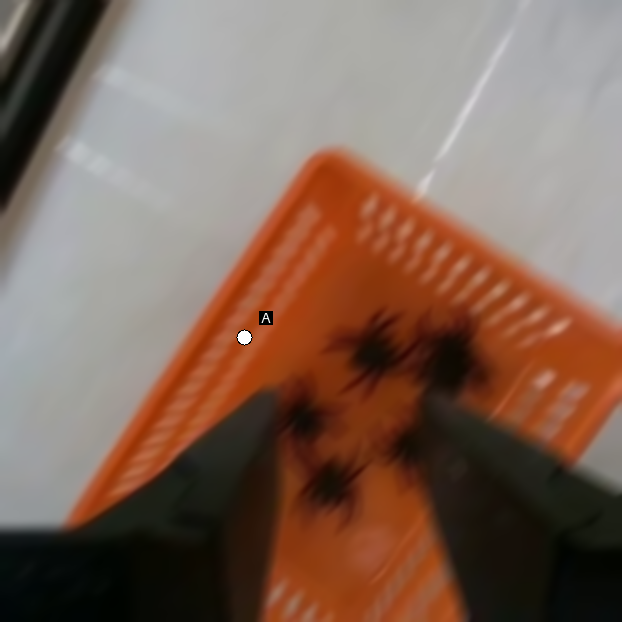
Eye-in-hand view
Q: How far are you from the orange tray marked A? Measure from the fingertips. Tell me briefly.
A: Something like 3.9 in.
